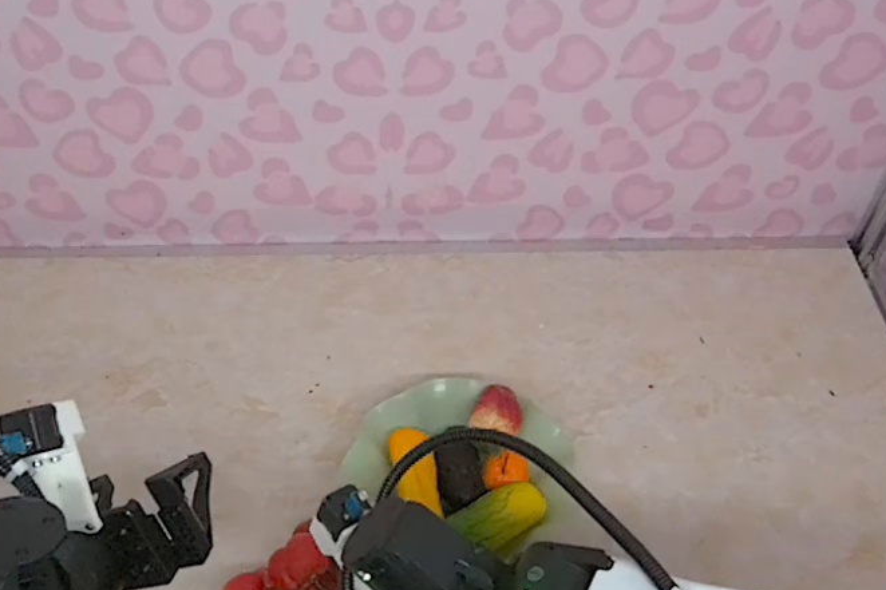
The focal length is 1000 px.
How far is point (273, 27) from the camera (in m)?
1.04
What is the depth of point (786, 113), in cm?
112.8
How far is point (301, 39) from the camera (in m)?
1.05
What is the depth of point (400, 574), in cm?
63.0
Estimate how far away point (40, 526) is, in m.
0.57
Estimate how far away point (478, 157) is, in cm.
117.1
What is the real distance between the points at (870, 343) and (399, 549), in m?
0.80
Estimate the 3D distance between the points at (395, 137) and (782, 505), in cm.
57.0
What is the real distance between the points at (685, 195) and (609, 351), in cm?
23.3
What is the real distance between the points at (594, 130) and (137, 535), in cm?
73.7
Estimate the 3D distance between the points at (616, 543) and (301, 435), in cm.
51.9
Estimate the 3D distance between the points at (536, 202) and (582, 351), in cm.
19.9
